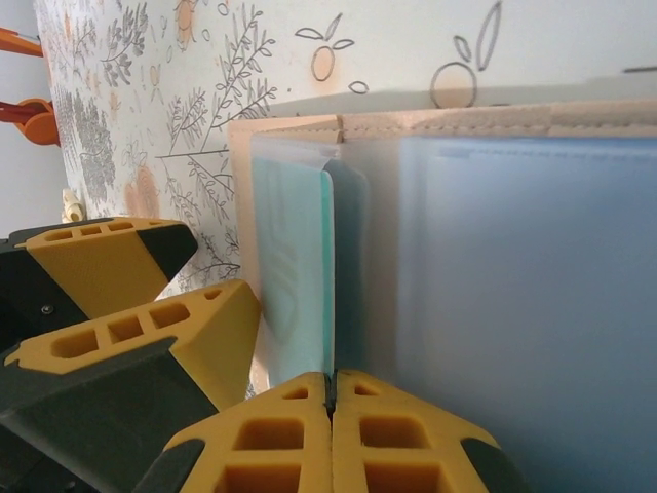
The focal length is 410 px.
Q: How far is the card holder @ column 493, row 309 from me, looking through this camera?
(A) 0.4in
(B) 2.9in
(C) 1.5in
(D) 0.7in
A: (B)
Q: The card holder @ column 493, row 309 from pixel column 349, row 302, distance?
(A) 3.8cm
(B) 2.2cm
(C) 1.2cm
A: (A)
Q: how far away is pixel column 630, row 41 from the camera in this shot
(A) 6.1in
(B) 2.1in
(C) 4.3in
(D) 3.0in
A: (B)
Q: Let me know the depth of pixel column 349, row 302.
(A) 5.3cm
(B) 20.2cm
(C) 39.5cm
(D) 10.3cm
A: (D)
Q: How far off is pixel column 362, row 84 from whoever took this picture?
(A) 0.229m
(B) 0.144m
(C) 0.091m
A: (C)
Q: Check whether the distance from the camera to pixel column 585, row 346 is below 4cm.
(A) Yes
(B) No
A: (B)
